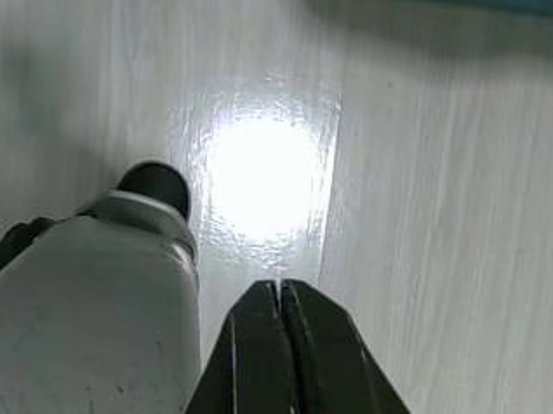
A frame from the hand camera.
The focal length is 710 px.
How far away from the viewer does pixel (73, 63) sit (centimetres)?
Around 59.5 centimetres
How far off is pixel (459, 14) from whoever took this picture (centimetres)?
Around 63.8 centimetres
I'd like the distance from the camera to pixel (256, 193). Report lengths in centimetres.
Around 63.3 centimetres
Checking: how far is pixel (42, 89) from my camera right now (centimetres)?
Around 59.5 centimetres
I'm checking: pixel (105, 397) further than 30 centimetres from the camera?
No
dist pixel (73, 63) to pixel (105, 397) (centimetres)?
Around 50.9 centimetres
Distance of pixel (416, 313) from the lens (centimetres)?
Around 67.2 centimetres
Range to pixel (218, 44) (centimetres)?
Around 61.0 centimetres
